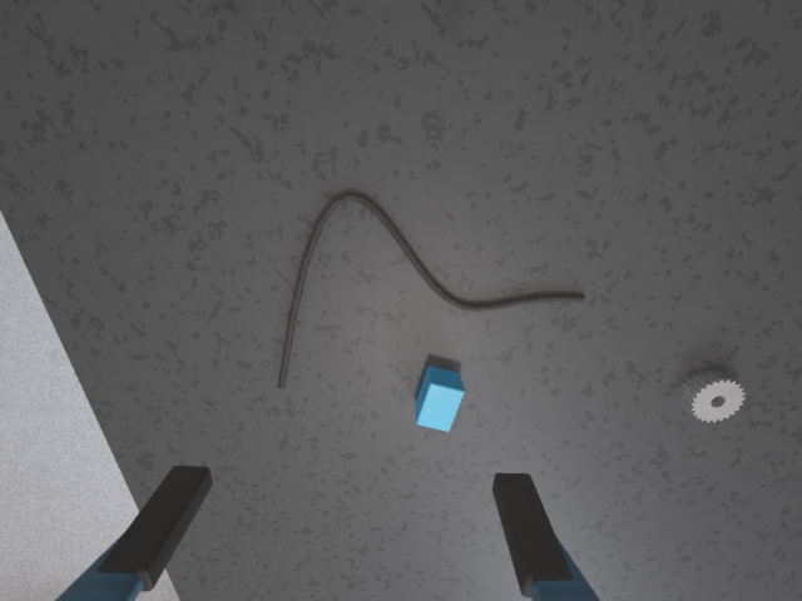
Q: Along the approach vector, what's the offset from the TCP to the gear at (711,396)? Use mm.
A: 178 millimetres
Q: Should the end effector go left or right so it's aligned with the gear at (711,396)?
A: Right
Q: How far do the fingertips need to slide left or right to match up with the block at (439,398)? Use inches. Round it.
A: Right by 2 inches
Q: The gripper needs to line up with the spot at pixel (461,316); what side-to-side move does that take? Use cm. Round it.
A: Right by 7 centimetres
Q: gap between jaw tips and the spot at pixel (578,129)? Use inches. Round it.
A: 11 inches
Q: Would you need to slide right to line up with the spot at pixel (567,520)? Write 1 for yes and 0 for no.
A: 1
